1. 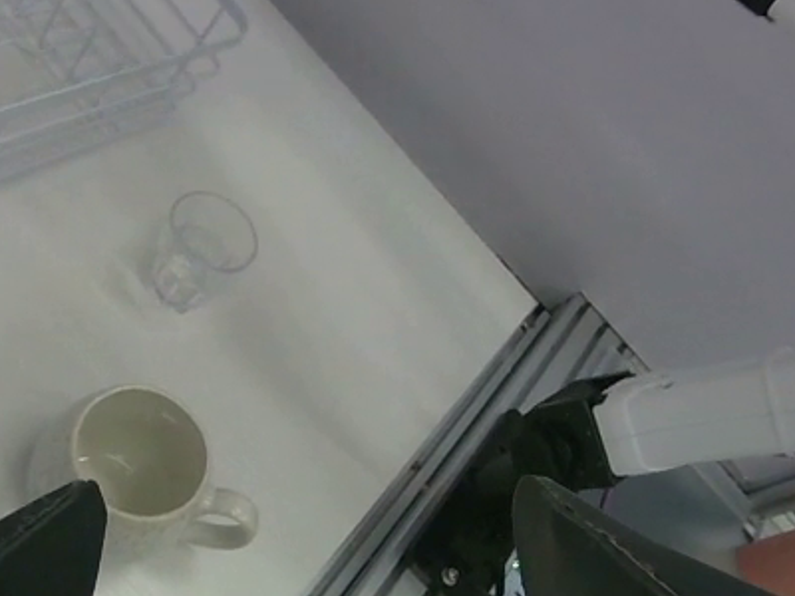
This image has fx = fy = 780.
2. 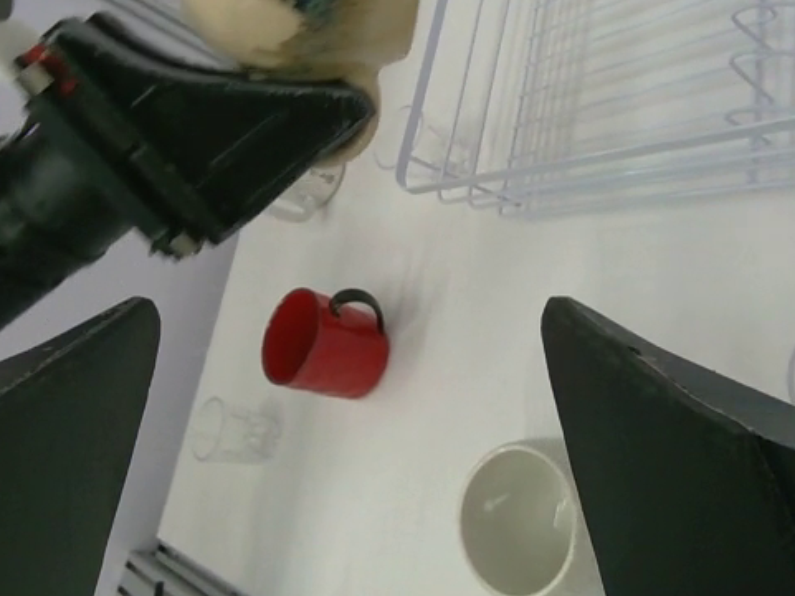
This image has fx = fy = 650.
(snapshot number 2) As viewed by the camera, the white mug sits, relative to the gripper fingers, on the right.
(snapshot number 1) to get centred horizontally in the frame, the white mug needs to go right.
